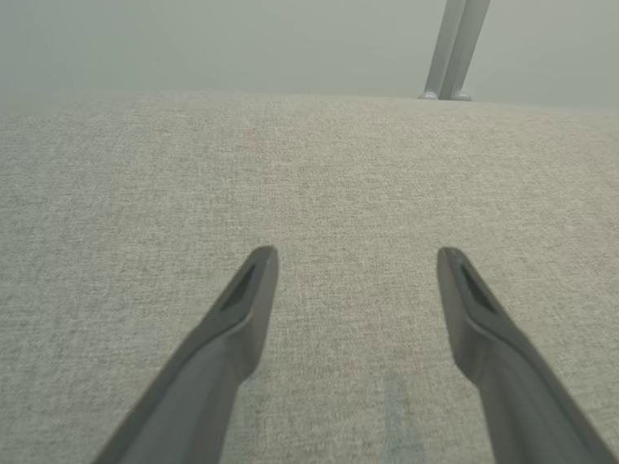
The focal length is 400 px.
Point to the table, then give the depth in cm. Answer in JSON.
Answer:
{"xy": [68, 161], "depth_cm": 21.4}

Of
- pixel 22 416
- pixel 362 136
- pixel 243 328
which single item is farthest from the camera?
pixel 362 136

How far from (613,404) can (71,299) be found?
0.661ft

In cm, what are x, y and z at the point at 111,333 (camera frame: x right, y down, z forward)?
(-6.8, 3.5, 14.2)

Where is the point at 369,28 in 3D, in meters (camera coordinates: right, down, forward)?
(0.081, -0.275, 0.530)

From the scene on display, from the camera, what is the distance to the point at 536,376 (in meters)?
0.065

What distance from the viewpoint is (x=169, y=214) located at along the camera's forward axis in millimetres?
188

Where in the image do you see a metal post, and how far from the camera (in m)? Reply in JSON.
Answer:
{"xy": [464, 28], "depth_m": 0.539}

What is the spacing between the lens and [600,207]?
216mm

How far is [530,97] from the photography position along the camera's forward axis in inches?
24.80

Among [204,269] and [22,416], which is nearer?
[22,416]

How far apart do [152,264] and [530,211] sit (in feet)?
0.629

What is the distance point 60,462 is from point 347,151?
193 millimetres

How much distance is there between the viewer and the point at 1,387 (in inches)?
4.99

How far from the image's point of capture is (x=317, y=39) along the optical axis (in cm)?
53.5

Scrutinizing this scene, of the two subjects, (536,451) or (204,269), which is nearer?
(536,451)

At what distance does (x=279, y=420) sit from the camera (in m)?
0.123

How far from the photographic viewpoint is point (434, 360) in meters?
0.141

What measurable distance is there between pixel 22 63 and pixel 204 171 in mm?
466
